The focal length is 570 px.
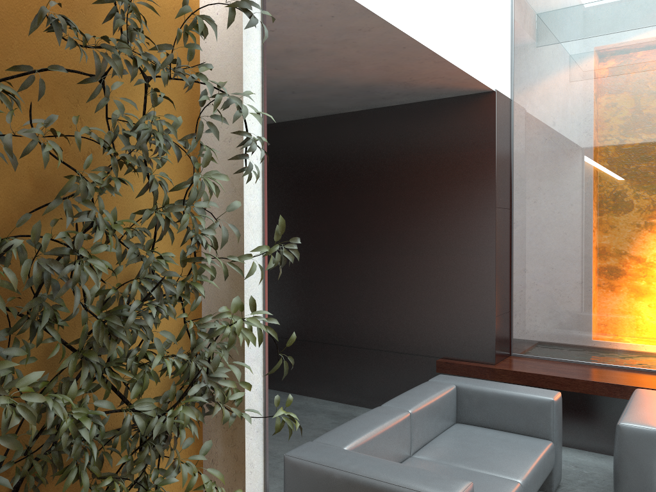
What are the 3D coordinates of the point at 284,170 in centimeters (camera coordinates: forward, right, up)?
(626, -48, 83)

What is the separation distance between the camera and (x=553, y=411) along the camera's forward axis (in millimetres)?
3777

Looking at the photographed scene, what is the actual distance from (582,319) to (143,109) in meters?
4.37

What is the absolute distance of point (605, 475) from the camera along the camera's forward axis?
4128 mm

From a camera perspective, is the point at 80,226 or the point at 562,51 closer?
the point at 80,226

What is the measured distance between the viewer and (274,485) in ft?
13.0

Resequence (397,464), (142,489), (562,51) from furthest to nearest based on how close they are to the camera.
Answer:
(562,51) > (397,464) > (142,489)

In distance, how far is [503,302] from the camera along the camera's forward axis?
5166 millimetres

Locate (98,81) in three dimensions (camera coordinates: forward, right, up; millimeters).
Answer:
(1892, -763, 549)

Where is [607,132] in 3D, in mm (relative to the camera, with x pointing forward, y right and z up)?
(4881, 2402, 977)

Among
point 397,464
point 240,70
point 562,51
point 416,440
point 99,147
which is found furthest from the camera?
point 562,51

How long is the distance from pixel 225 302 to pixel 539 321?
373 centimetres

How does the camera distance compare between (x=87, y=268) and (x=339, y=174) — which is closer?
(x=87, y=268)

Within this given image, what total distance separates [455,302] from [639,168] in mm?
1896

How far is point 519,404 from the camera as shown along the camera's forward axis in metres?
3.89

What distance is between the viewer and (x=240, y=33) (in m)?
2.32

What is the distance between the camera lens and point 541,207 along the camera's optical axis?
205 inches

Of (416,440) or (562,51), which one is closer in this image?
(416,440)

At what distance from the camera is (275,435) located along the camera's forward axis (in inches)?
195

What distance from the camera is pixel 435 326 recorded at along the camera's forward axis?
5.29 metres

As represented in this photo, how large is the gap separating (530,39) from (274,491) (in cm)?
442

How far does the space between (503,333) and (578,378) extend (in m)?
0.81

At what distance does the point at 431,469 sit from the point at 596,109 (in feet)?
11.3
